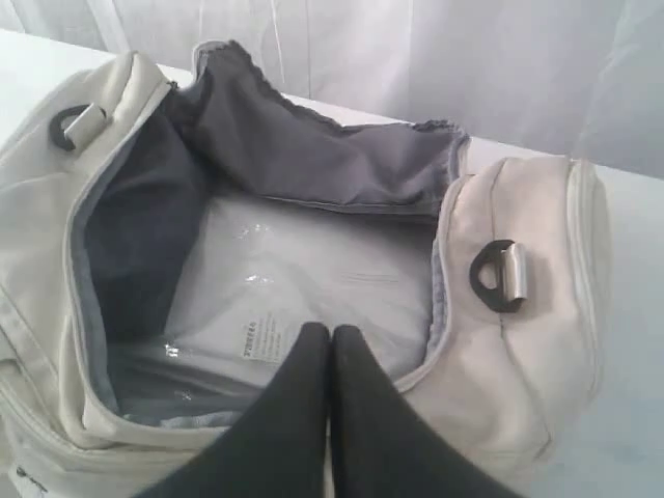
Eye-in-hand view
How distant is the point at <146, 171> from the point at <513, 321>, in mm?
285 mm
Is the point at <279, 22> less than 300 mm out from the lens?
nope
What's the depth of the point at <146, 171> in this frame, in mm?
398 mm
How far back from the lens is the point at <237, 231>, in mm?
452 mm
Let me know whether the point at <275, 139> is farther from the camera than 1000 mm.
nope
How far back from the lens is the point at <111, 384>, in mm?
259 mm
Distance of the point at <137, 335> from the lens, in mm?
364 mm
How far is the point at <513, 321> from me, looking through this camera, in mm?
288 mm
